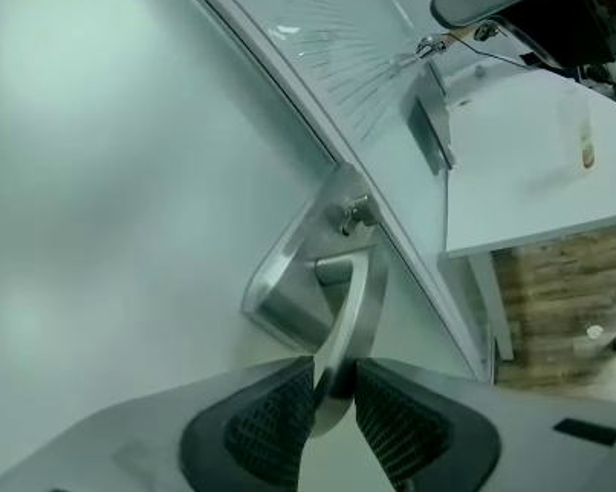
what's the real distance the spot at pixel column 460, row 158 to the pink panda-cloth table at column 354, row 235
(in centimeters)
I don't see any pink panda-cloth table in this image.

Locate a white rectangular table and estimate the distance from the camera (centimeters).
column 528, row 185, 41.6 centimeters

